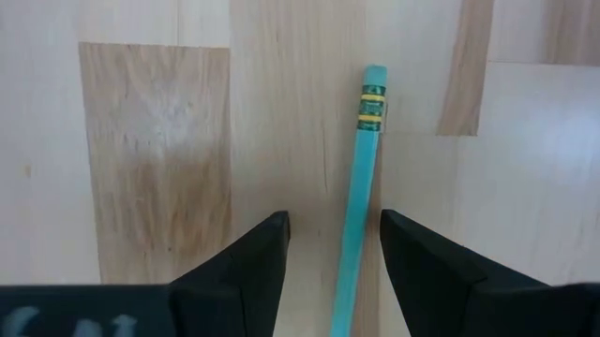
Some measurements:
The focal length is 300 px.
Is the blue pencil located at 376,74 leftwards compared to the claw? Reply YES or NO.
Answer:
NO.
